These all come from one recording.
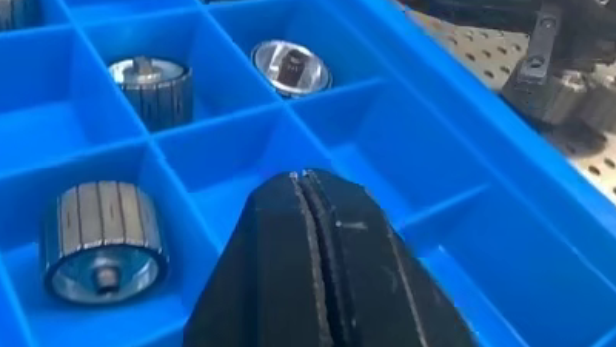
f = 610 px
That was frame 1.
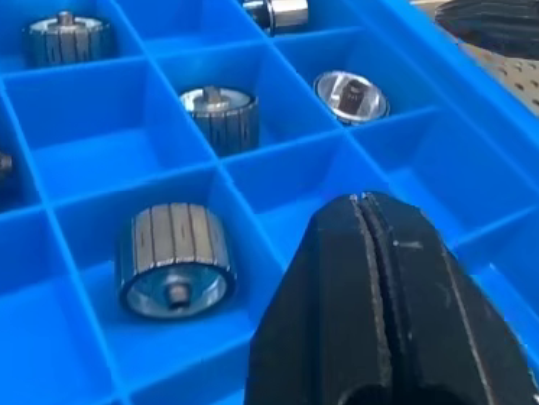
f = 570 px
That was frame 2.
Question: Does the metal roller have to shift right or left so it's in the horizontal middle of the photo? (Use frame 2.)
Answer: right

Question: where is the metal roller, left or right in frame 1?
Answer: left

